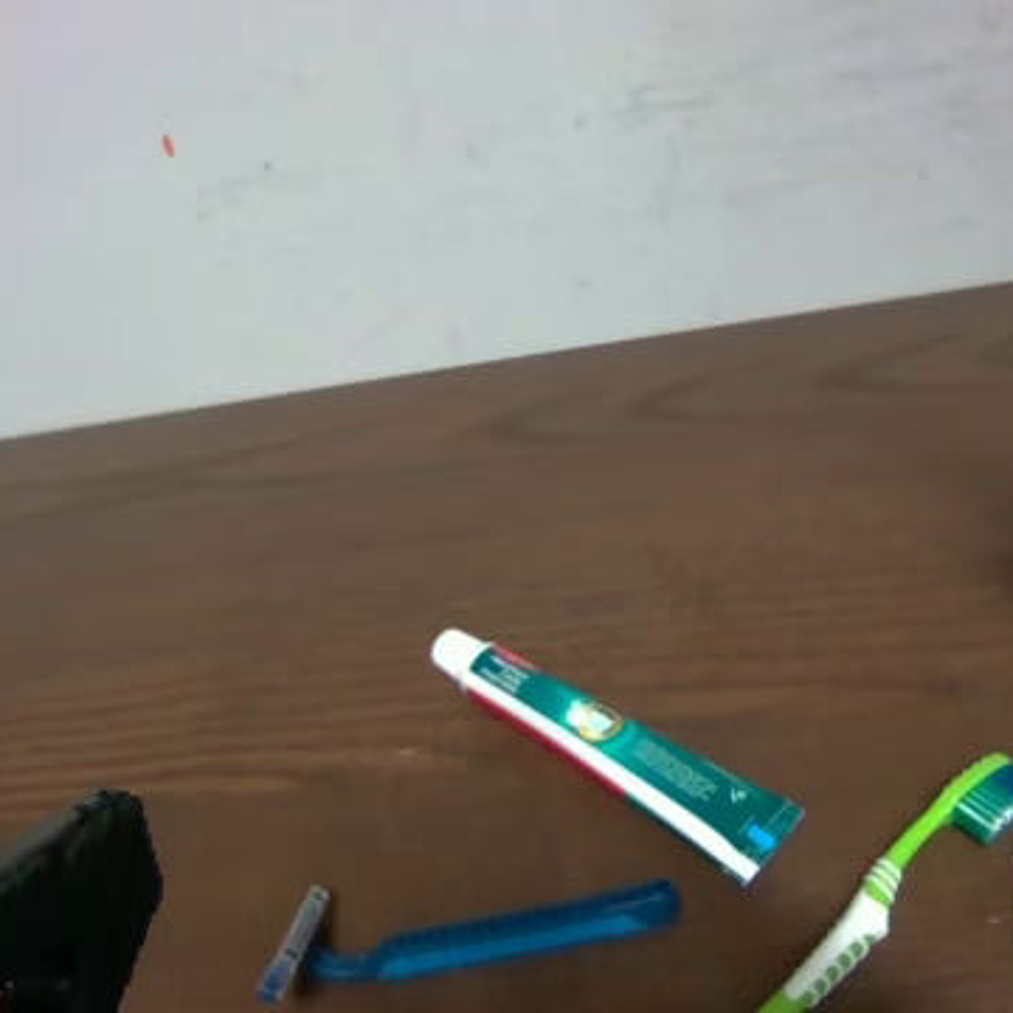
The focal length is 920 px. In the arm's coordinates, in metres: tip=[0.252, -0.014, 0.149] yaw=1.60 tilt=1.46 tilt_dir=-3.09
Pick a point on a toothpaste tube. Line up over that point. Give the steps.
Toothpaste tube: at (730, 817)
Spot straight below the gripper: below the picture
Offset right in the picture ≈ 0.032 m
Offset up in the picture ≈ 0.121 m
Picture right, in the arm's axes = (cos(yaw), sin(yaw)) = (cos(1.60), sin(1.60)) = (-0.029, 1.000)
Picture up, in the arm's axes = (-sin(yaw), cos(yaw)) = (-1.000, -0.029)
Move = offset right * picture right + offset up * picture up = 0.032 * (-0.029, 1.000) + 0.121 * (-1.000, -0.029) = (-0.122, 0.028) m
Goal = tip + move = (0.252, -0.014) + (-0.122, 0.028) = (0.130, 0.014) m
Distance to move = sqrt((-0.122)^2 + 0.028^2) = 0.125 m
Lined up before the move (within 0.02 m)? 0.125 >= 0.02, so no
